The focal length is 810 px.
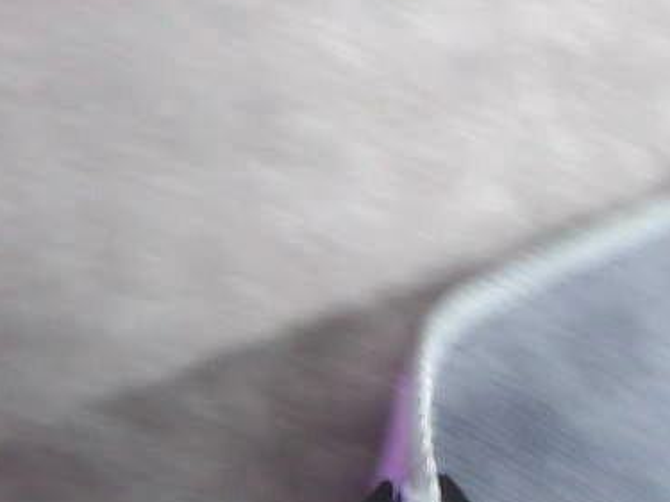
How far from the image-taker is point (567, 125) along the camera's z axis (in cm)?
19.5

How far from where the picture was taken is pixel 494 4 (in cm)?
18.7

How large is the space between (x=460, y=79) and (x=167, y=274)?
8.1cm

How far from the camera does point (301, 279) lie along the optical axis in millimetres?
146

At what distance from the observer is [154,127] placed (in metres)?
0.14

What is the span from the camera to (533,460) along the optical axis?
0.551 feet

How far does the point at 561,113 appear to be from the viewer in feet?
0.64

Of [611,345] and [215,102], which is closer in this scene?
[215,102]

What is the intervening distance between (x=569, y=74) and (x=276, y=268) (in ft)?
0.32

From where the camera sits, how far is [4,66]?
0.12m

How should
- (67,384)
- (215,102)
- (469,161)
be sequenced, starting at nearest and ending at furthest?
(67,384) → (215,102) → (469,161)

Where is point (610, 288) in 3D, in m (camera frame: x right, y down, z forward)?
(0.066, 0.009, 0.190)

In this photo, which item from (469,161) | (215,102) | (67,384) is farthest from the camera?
(469,161)

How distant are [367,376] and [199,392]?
0.109ft

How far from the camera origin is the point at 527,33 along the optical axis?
0.19 metres

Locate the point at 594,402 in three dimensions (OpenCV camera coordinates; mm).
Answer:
(60, 35, 181)

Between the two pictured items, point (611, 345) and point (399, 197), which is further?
point (611, 345)

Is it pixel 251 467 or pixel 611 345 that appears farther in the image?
pixel 611 345

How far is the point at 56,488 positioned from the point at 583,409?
11.3 cm

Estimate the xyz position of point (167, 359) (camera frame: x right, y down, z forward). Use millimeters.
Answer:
(-26, 17, 130)

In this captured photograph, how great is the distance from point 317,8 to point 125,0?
0.121 ft

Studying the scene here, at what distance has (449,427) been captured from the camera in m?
0.16

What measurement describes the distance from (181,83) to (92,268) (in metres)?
0.04
